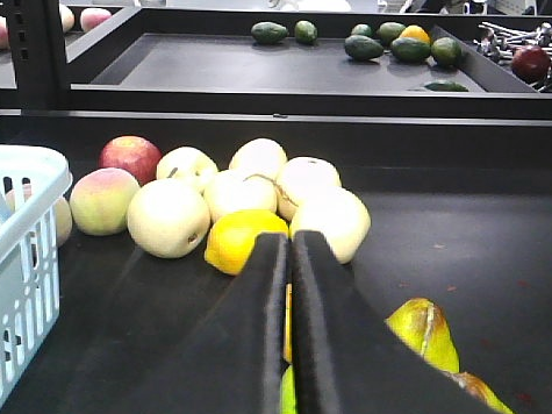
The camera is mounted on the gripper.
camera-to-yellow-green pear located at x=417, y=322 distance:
41 cm.
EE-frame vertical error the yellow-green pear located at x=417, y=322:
Down: 20 cm.
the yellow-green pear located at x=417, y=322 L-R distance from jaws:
Right: 10 cm.
